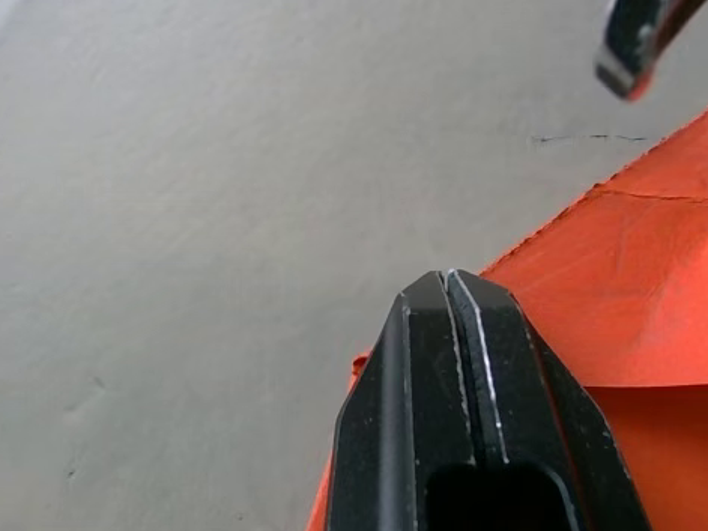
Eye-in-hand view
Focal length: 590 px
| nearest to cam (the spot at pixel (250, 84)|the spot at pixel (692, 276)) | The spot at pixel (692, 276) |
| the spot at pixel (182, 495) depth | 3.9 inches |
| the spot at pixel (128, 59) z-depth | 5.8 inches |
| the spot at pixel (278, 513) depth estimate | 3.8 inches |
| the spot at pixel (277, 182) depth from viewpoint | 4.9 inches |
